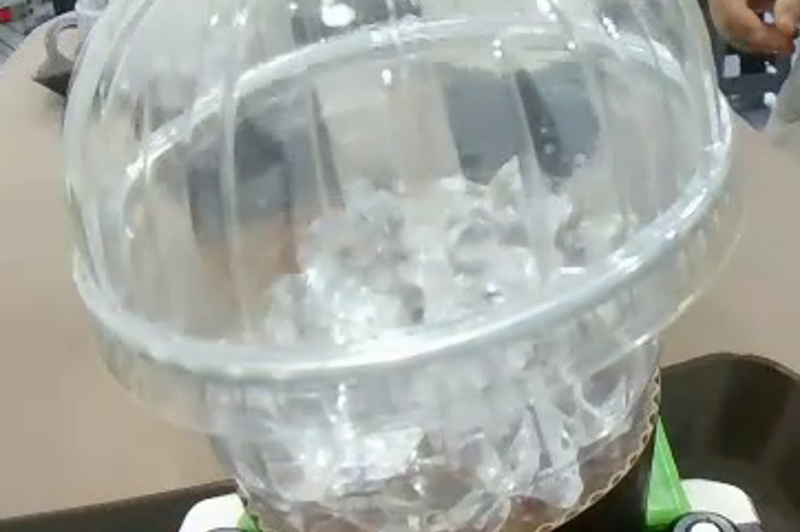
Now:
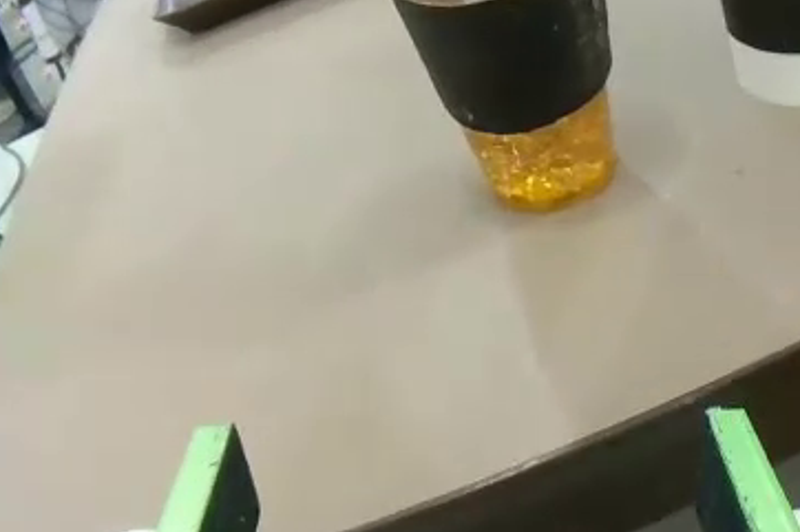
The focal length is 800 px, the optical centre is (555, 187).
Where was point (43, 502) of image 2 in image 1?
out of view
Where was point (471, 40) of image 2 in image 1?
hidden
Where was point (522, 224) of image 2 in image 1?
hidden
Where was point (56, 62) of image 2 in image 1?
hidden
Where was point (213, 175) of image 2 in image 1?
[26, 234]
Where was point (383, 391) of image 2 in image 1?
[68, 442]
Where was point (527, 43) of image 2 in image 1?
hidden
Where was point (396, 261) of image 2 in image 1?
hidden
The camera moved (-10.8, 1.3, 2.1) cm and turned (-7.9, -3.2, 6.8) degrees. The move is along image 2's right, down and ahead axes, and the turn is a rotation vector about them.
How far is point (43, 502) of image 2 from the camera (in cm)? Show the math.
Match in image 1: out of view, so can't triangulate
Depth: about 25.4 cm
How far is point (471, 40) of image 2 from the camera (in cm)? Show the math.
Match in image 1: hidden, so can't triangulate
Depth: about 27.1 cm
